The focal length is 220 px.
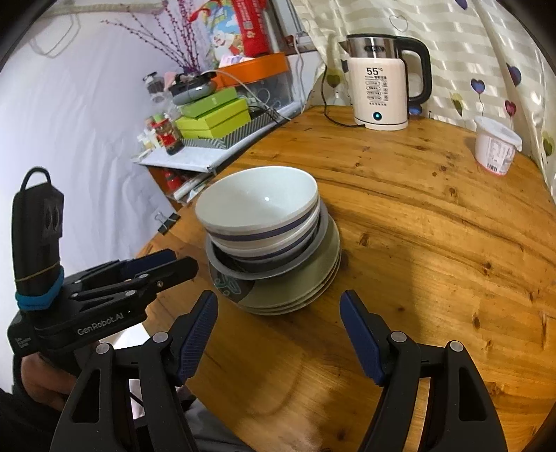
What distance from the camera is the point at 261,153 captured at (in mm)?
470

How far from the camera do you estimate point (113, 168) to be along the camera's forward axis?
2.709 ft

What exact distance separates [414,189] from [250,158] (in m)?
0.342

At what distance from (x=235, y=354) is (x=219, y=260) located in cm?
10.0

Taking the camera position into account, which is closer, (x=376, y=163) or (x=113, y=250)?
(x=376, y=163)

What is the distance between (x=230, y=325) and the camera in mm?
214

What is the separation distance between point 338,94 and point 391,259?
0.647 meters

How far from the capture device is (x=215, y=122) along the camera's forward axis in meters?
0.536

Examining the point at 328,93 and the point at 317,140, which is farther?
the point at 328,93

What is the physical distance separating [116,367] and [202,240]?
0.279 m

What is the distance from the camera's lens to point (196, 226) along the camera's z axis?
350 mm

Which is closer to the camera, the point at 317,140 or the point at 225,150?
the point at 317,140

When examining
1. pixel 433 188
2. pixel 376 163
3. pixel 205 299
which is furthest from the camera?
pixel 376 163

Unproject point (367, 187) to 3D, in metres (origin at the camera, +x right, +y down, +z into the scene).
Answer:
(0.137, -0.060, 0.306)

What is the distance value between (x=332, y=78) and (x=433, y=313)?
73.7 cm

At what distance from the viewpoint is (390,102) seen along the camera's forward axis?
374 millimetres

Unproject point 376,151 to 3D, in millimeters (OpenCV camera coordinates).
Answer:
(190, -146, 369)

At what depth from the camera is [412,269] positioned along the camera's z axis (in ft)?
0.658

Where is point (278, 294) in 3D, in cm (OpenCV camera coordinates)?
(0.0, 6.3, 19.1)

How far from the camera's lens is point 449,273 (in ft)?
0.588

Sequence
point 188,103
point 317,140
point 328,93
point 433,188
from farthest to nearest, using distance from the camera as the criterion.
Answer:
point 328,93 → point 188,103 → point 317,140 → point 433,188

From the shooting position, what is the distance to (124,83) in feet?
2.250

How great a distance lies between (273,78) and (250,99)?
5.23 inches
